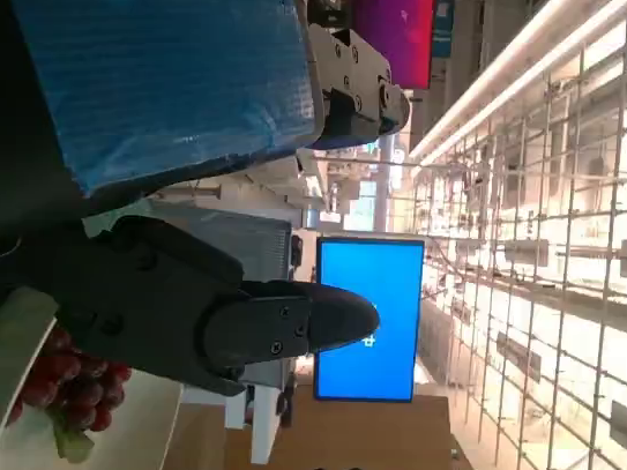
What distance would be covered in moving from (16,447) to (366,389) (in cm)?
128.7

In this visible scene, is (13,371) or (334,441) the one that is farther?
(334,441)

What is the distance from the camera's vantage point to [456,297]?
5.022 metres

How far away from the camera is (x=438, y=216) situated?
520.6cm

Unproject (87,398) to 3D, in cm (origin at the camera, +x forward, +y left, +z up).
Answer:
(29.8, 14.9, -10.8)

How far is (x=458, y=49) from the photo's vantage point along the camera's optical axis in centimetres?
465.6

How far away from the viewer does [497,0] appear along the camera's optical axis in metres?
4.363

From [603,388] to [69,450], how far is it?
3.712 m

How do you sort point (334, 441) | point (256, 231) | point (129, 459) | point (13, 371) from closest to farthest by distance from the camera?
point (13, 371) → point (129, 459) → point (256, 231) → point (334, 441)

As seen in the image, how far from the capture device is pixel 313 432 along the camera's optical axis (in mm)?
3521

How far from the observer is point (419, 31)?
1724mm

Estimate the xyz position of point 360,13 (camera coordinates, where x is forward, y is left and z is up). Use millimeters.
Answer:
(1752, -183, 851)

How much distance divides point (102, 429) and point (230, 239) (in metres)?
0.868

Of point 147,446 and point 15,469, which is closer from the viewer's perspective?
point 15,469

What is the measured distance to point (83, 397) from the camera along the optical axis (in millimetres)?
297

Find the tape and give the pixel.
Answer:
(158,67)

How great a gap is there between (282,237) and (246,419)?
0.602 m

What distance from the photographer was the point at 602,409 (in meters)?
3.099
